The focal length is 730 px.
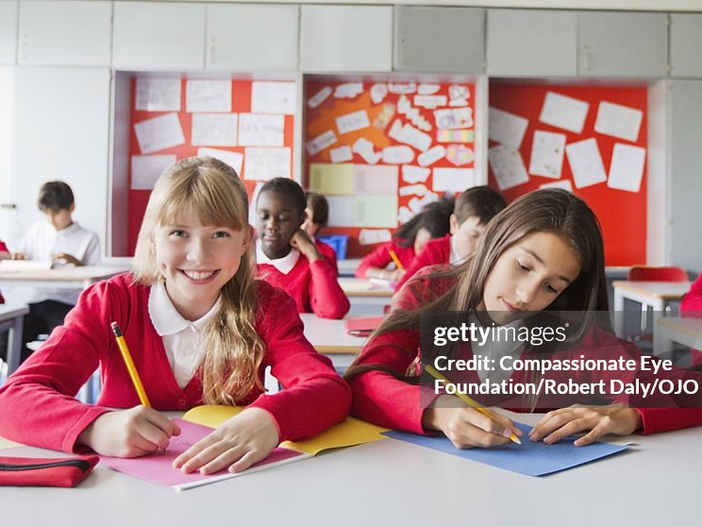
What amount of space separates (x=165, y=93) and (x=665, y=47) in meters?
3.44

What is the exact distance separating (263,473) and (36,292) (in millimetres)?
3708

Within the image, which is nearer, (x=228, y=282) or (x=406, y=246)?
(x=228, y=282)

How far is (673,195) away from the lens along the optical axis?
16.5 ft

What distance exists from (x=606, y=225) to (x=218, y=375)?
4678mm

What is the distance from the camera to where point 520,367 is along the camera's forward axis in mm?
1430

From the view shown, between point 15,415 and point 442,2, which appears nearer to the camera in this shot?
point 15,415

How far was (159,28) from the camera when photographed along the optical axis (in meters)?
4.85

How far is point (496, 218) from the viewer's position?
1.37 metres

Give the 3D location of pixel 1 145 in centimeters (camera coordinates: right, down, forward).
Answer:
(-241, -81, 497)

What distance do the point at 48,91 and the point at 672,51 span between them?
4200 mm

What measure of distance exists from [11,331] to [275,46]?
9.49 ft

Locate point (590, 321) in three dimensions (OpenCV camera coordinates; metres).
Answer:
(0.43, 0.10, 1.34)

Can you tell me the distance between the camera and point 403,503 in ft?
2.46

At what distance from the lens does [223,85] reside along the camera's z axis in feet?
16.9

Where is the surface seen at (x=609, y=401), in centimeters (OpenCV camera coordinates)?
(45, 24, 130)

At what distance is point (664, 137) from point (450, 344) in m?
4.27

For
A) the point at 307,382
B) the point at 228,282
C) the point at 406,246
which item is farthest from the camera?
the point at 406,246

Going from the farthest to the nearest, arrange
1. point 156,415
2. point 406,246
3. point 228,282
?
1. point 406,246
2. point 228,282
3. point 156,415

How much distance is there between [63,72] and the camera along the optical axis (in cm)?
485

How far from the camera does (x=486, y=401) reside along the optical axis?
54.1 inches

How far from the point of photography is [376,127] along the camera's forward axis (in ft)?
17.1

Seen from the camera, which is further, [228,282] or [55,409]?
[228,282]
